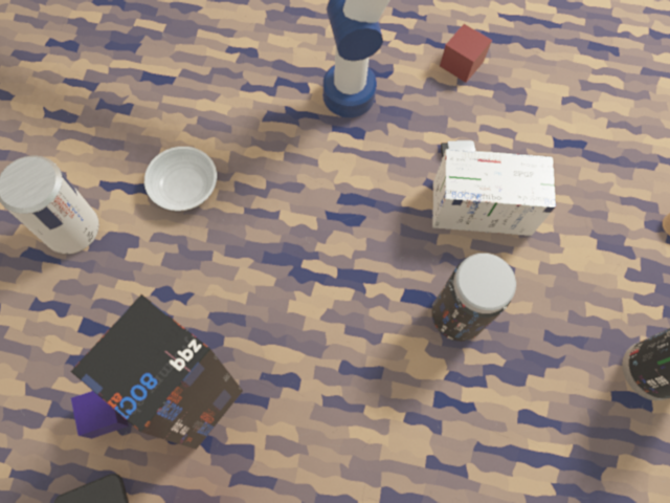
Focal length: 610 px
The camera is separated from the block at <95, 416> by 61 cm.
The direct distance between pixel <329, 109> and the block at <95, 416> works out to 46 cm.
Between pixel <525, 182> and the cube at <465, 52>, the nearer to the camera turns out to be pixel <525, 182>.
